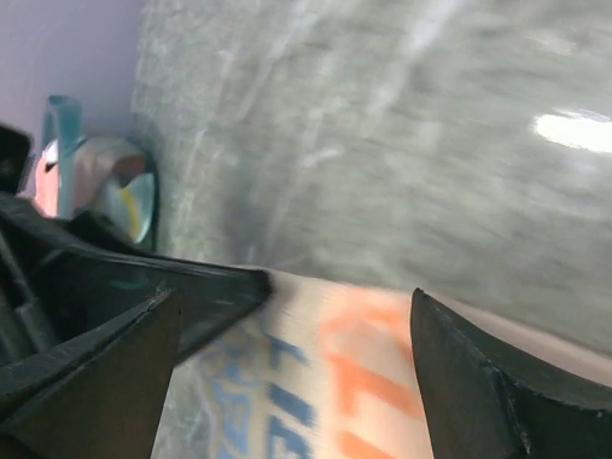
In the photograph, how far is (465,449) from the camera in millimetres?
93

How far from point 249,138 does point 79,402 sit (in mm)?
210

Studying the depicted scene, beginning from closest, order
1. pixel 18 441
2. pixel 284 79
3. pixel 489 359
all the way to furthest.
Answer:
pixel 18 441 < pixel 489 359 < pixel 284 79

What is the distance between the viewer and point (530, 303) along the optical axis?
12.5cm

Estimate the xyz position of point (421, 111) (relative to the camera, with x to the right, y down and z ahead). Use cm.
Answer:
(3.9, -4.0, 16.1)

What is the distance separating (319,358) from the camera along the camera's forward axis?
19.3cm

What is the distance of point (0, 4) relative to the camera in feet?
1.650

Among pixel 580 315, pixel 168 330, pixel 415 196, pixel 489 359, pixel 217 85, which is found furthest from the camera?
pixel 217 85

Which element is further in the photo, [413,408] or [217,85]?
[217,85]

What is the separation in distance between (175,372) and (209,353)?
93mm

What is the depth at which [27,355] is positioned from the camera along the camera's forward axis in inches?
7.56

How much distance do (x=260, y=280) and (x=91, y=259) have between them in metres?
0.073

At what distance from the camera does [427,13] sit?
0.527 ft

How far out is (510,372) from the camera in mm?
83

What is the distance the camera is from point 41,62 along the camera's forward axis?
1.756ft

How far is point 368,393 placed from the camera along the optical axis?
165mm

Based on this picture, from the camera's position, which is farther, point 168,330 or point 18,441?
point 168,330

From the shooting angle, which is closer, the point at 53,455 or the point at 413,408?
the point at 53,455

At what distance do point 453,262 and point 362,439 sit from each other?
0.073 meters

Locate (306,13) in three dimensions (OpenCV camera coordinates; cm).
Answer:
(0.0, -10.2, 22.7)

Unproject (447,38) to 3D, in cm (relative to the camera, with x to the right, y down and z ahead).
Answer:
(4.5, -6.1, 15.3)
